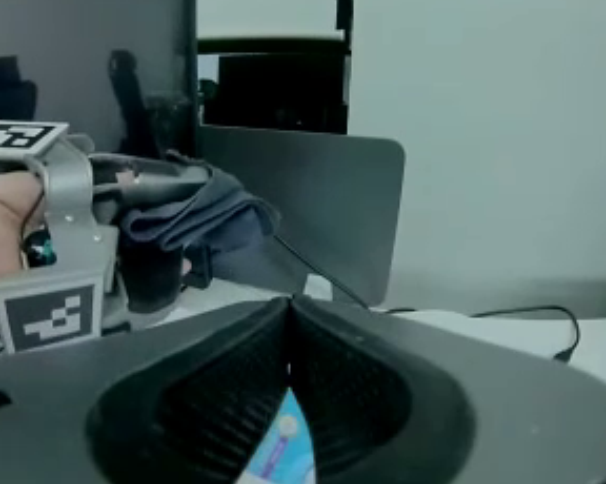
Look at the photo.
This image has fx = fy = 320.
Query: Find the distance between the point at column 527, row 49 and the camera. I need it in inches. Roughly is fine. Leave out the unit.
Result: 18
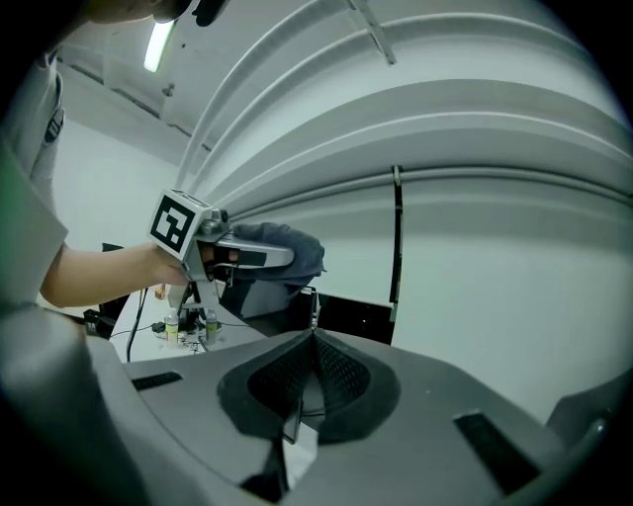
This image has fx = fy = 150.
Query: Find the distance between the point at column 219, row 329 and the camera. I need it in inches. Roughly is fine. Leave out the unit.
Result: 32
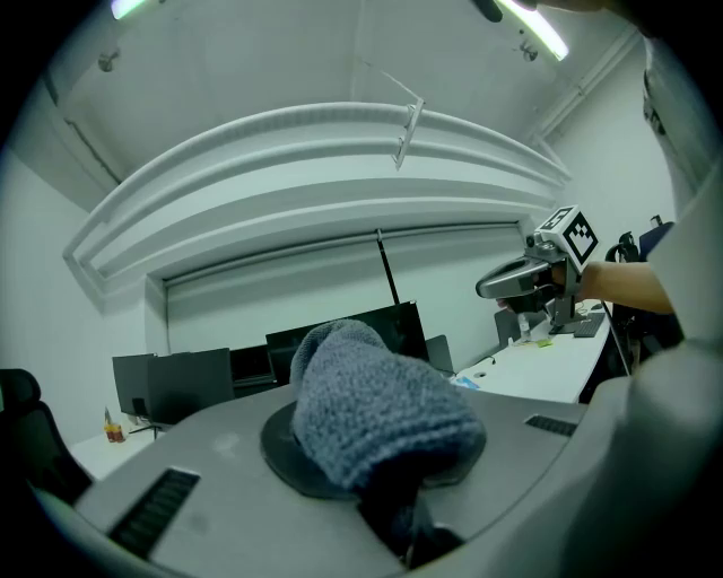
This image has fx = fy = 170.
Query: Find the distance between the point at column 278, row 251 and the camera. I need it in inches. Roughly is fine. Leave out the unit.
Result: 41
